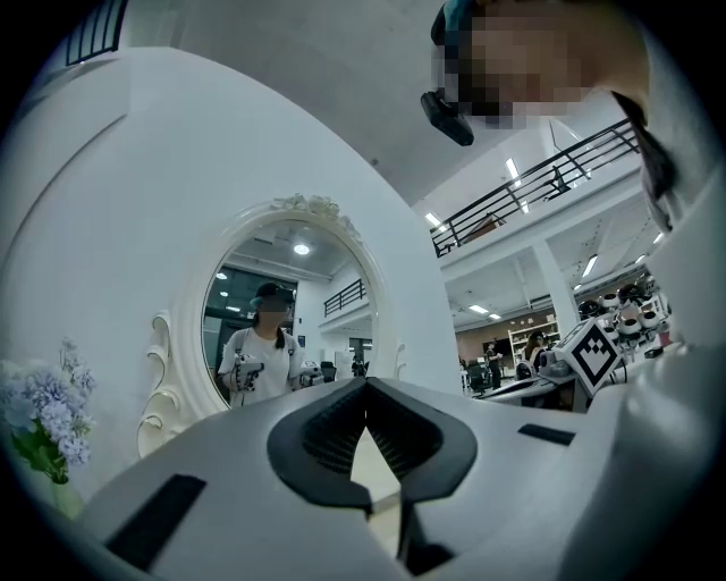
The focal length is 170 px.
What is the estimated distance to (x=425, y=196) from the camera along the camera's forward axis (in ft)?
13.256

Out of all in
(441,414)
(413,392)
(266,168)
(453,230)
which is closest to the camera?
(441,414)

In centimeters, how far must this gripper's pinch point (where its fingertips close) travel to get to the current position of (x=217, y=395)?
32.0

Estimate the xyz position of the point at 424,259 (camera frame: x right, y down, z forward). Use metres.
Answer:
(0.360, -0.188, 0.964)

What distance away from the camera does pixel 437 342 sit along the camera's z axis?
0.744m

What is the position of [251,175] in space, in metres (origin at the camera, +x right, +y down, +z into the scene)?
(-0.329, -0.341, 0.393)

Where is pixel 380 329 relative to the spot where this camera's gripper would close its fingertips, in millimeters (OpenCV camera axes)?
(45, 66, 412)

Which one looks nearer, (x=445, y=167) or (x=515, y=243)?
(x=515, y=243)

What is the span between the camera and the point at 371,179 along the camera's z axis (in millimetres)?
907

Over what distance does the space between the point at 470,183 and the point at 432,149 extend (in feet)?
4.263

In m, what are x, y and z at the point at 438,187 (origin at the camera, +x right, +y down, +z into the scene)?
(1.912, -2.647, 3.779)

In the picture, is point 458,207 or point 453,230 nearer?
point 453,230

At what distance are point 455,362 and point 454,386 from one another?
134 mm

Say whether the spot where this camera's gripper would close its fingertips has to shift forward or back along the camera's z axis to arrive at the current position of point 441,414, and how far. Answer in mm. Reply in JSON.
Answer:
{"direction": "back", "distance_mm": 50}

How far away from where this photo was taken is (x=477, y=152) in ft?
9.316

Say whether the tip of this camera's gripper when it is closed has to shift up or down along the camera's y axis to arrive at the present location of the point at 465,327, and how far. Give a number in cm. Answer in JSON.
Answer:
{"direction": "down", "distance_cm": 135.5}

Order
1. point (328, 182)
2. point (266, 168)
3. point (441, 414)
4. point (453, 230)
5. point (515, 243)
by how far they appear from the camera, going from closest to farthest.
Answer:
1. point (441, 414)
2. point (266, 168)
3. point (328, 182)
4. point (515, 243)
5. point (453, 230)

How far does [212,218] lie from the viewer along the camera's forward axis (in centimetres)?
29.7

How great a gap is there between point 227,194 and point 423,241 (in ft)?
3.482

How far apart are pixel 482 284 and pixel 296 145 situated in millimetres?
4118

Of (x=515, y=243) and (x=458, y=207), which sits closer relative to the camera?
(x=515, y=243)

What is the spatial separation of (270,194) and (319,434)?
1.771ft

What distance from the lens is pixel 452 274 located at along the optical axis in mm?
2861

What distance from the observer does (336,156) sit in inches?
29.53

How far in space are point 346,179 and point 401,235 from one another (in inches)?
15.00

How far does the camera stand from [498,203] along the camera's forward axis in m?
2.711

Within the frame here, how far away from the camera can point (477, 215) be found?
303.2 cm
